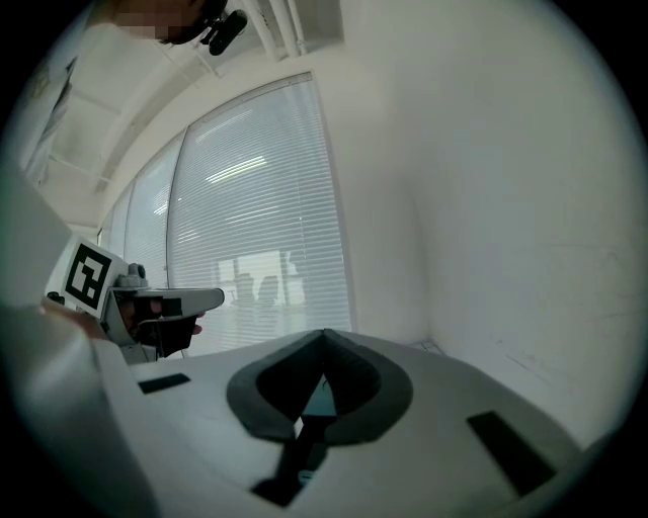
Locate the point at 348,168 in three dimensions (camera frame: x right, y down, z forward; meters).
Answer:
(0.097, -0.354, 0.554)

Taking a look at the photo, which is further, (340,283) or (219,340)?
(219,340)

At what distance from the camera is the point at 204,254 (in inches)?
25.75

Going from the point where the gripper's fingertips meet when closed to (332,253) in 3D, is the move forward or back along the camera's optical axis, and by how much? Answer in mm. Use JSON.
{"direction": "forward", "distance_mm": 456}

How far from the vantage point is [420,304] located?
19.15 inches

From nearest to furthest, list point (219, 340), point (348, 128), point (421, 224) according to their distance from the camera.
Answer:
point (421, 224) < point (348, 128) < point (219, 340)

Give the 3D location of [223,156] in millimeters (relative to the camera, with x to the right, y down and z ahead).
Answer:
(-565, -565, 669)

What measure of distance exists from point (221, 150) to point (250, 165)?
298mm

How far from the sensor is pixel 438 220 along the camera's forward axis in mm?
382

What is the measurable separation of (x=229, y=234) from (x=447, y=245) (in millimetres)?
831

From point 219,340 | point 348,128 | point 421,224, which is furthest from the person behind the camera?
point 219,340

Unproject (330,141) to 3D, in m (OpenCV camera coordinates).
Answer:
(0.026, -0.508, 0.573)

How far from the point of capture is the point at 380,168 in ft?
1.74

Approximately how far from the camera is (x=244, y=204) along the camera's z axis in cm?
63.0

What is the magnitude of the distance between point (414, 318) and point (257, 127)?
3.829 ft

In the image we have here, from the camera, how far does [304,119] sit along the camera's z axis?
60.6 centimetres

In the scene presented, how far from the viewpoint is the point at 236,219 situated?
2.076 ft

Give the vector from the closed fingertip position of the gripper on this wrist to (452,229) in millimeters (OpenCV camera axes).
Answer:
(339, -126, 221)

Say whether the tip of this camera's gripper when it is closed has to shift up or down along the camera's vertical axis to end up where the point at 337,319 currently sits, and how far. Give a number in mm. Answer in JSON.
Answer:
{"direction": "down", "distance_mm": 180}

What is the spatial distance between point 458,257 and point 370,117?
69.2cm

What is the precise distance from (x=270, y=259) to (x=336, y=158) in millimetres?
497

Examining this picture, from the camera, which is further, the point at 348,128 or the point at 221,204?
the point at 221,204

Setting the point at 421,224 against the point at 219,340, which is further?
the point at 219,340

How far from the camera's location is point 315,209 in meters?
0.58

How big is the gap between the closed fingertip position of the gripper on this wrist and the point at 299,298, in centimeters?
49.0

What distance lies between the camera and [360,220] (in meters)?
0.54

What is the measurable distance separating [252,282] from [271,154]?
0.60 m
